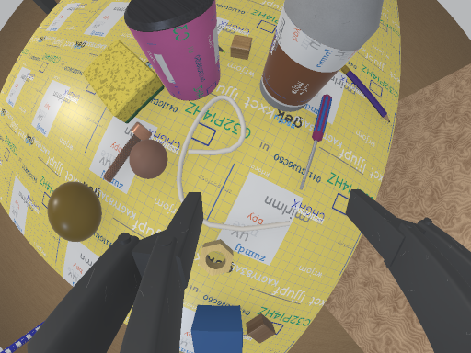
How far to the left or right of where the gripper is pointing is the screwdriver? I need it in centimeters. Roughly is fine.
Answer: 7 to the right
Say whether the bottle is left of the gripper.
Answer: No.
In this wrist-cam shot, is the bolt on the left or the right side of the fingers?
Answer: left
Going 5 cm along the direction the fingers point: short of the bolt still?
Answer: Yes.
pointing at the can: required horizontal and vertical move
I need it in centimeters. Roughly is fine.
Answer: 6 to the left, 10 up
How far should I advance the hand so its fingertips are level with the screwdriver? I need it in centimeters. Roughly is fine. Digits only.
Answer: 11
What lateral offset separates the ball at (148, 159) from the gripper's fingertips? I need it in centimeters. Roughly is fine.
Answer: 10 to the left
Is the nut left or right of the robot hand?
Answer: left
